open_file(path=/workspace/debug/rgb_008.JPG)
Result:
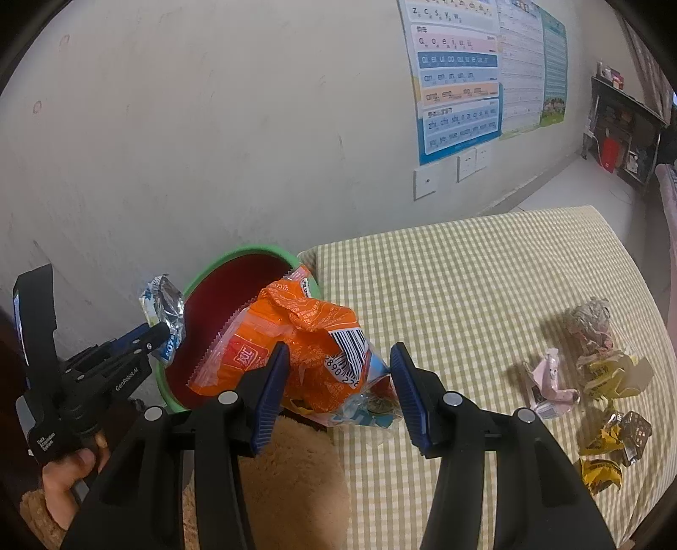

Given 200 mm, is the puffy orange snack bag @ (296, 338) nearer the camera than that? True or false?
True.

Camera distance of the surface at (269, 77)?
It's about 298 mm away.

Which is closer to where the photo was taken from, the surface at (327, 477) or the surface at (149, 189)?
The surface at (327, 477) is in front.

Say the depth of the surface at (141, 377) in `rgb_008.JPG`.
Approximately 132 mm.

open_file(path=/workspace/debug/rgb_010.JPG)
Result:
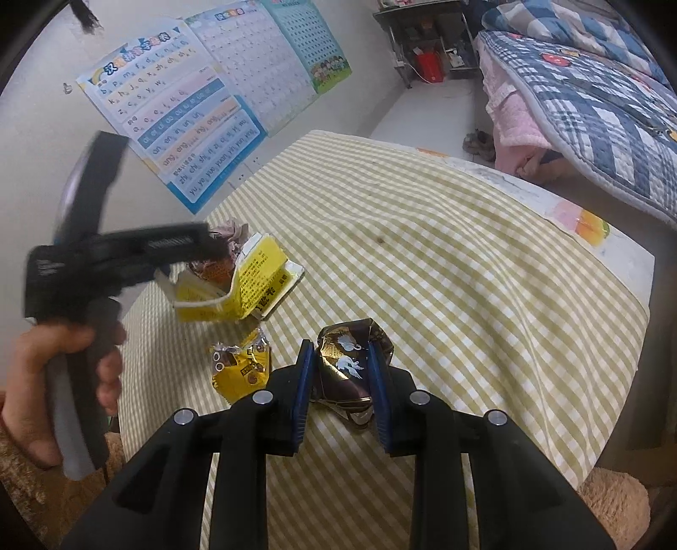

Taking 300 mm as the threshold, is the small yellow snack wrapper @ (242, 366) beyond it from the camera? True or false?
False.

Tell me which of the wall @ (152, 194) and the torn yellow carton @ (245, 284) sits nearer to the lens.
Pretty sure it's the torn yellow carton.

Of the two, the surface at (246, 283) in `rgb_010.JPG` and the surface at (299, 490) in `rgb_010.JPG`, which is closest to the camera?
The nearer one is the surface at (299, 490) in `rgb_010.JPG`.

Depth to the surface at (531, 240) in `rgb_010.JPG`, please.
145 mm or so.

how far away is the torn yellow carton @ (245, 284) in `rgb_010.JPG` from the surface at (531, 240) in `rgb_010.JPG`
Roughly 213 mm.

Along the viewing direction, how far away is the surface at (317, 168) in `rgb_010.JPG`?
That's 331 mm.

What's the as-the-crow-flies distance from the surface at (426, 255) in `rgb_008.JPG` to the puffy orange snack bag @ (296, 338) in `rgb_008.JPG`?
roughly 249 mm

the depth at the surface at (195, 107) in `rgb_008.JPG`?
Its depth is about 275 mm.

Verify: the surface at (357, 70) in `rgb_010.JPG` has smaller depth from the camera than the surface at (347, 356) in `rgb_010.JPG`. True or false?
False.

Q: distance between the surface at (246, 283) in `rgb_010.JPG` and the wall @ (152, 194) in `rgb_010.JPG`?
I get 588 mm.

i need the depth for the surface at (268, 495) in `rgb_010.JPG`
128 mm, roughly.

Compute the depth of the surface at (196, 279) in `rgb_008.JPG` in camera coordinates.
Its depth is about 359 mm.

